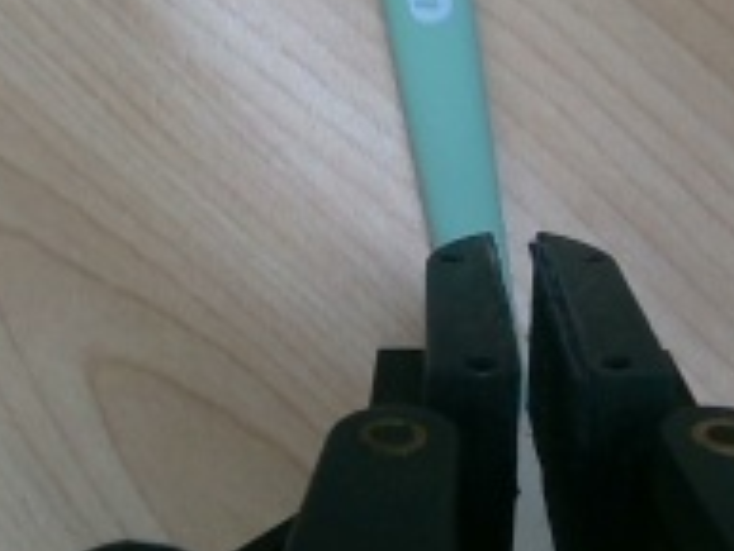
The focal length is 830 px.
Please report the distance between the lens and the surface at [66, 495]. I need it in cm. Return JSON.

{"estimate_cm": 13.3}

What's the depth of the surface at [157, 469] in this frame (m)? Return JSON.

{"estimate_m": 0.133}

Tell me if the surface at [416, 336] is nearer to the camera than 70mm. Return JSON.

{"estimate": false}

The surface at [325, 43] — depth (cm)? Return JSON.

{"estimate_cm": 14.1}

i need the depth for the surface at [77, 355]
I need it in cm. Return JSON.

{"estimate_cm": 13.6}

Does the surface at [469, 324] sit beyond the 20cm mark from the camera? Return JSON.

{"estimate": false}

